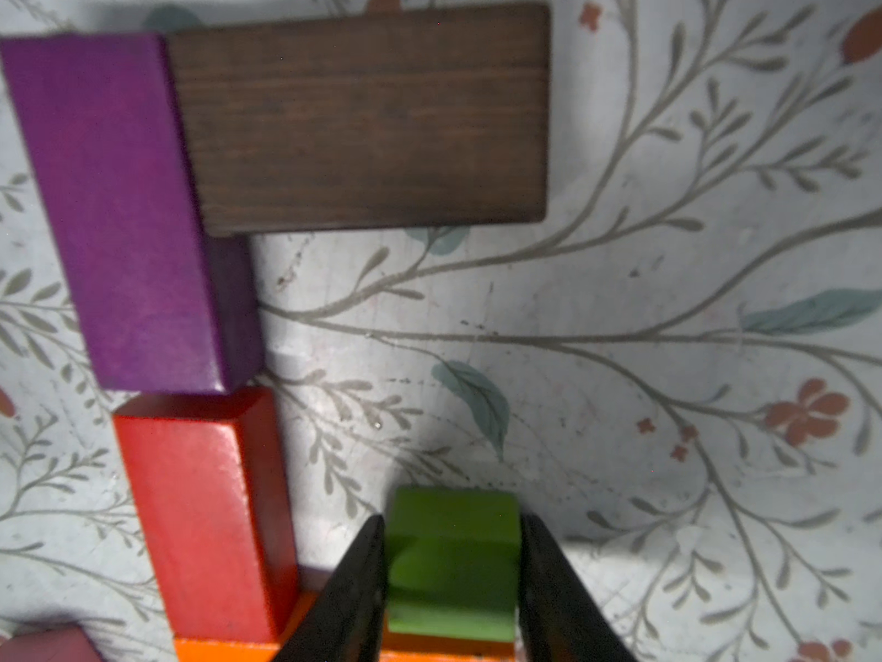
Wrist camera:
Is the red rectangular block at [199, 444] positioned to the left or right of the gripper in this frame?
left
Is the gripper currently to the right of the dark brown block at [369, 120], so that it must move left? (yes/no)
yes
